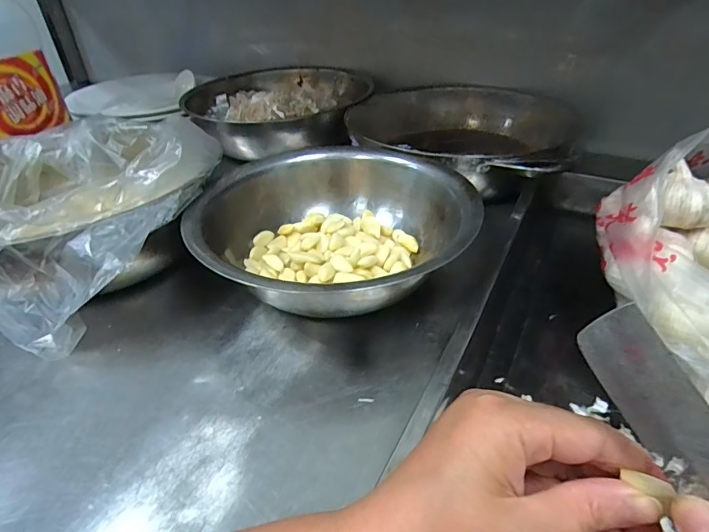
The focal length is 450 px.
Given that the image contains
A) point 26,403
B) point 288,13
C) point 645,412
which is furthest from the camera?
point 288,13

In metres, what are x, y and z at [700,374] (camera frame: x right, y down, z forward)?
(0.206, 0.065, 0.268)

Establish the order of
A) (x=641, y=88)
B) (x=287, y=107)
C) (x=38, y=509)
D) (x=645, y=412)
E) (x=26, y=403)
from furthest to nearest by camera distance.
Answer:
(x=641, y=88) > (x=287, y=107) > (x=26, y=403) > (x=38, y=509) > (x=645, y=412)

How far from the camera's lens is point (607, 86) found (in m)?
1.10

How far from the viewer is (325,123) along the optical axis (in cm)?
72.3

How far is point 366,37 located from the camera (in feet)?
3.81

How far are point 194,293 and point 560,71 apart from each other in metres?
1.10

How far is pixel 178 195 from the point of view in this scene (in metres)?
0.43

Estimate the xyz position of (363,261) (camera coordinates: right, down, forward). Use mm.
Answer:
(9, -4, 467)

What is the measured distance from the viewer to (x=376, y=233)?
0.52 metres

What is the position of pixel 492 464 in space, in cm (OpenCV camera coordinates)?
(5.1, 7.3, 16.5)

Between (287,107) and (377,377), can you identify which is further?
(287,107)

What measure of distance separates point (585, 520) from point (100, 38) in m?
1.55

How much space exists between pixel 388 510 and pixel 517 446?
0.178 feet

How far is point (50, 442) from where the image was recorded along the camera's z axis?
33.6 cm

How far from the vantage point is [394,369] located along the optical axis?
1.222ft

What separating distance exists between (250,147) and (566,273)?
0.52m

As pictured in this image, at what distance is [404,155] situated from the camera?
0.53 metres

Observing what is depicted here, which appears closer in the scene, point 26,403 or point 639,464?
point 639,464

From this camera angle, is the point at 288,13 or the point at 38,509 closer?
the point at 38,509

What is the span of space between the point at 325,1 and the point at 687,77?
34.40 inches

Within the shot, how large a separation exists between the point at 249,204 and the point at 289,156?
0.258 feet

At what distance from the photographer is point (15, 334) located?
1.281 feet
